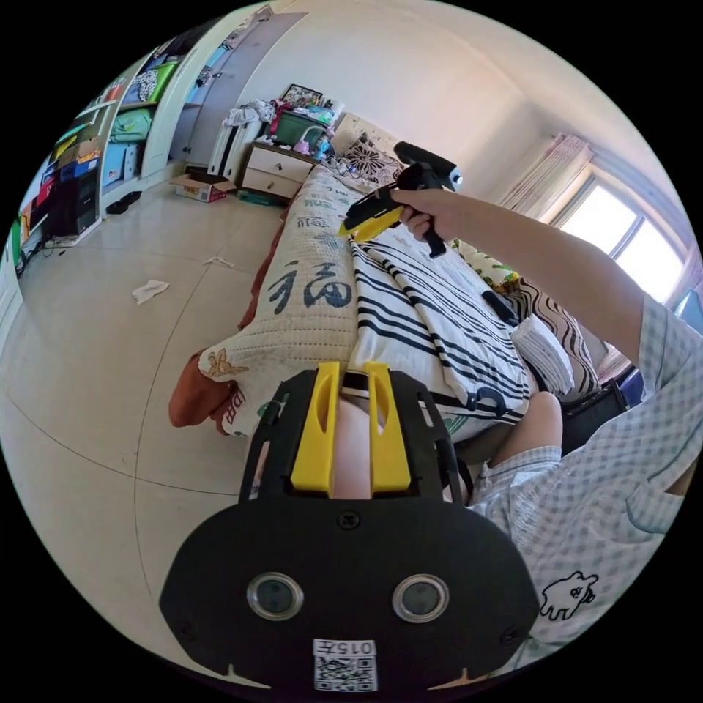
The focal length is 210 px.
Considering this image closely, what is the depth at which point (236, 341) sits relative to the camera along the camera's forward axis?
22.0 centimetres

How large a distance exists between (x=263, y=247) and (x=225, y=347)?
1195 millimetres

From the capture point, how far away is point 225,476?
1.602 ft

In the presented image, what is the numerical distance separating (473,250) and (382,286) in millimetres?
1861

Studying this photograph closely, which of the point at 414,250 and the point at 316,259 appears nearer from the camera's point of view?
the point at 316,259

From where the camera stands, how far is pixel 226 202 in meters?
1.238

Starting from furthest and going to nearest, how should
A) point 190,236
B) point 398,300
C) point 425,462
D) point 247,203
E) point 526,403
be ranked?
point 247,203
point 190,236
point 526,403
point 398,300
point 425,462

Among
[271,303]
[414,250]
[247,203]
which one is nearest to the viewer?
[271,303]

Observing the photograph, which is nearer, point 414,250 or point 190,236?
point 414,250

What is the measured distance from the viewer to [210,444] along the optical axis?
512mm

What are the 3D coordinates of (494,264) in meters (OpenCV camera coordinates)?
(1.226, -0.823, 1.446)

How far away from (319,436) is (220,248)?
1319mm

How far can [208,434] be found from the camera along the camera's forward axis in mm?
522

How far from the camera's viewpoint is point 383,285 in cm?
29.3

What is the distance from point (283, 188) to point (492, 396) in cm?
212.4

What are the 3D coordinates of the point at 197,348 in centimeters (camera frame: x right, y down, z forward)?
(-57.0, -3.8, 61.6)

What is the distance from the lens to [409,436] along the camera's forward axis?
0.077 metres

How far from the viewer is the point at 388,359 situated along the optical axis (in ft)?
0.708

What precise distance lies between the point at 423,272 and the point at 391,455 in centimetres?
46.1

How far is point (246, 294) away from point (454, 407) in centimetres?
94.5

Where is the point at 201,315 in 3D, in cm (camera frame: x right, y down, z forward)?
(-62.4, -17.7, 69.2)

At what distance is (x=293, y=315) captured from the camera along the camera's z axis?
217 millimetres

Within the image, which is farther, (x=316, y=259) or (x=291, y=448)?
(x=316, y=259)
